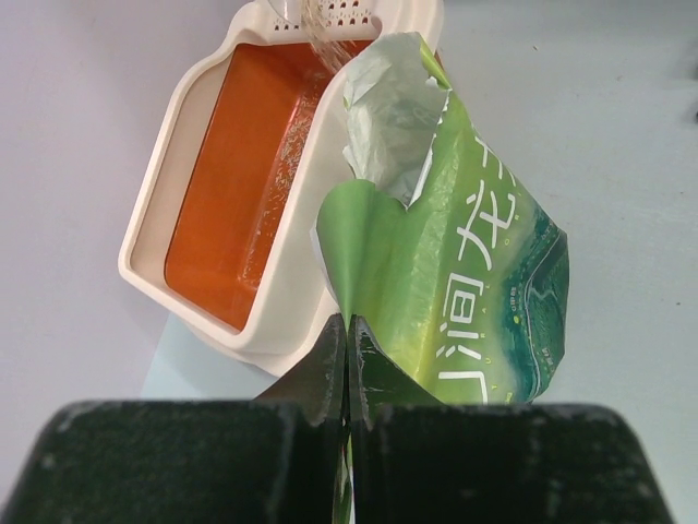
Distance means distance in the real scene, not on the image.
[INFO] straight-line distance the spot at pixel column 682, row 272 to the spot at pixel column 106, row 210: 62.5cm
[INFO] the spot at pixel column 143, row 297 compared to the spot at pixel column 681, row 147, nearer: the spot at pixel column 681, row 147
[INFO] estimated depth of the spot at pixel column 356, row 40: 42.5cm
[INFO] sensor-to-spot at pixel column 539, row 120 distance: 40.3cm
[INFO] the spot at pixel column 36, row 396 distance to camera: 56.8cm
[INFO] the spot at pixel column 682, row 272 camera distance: 32.3cm
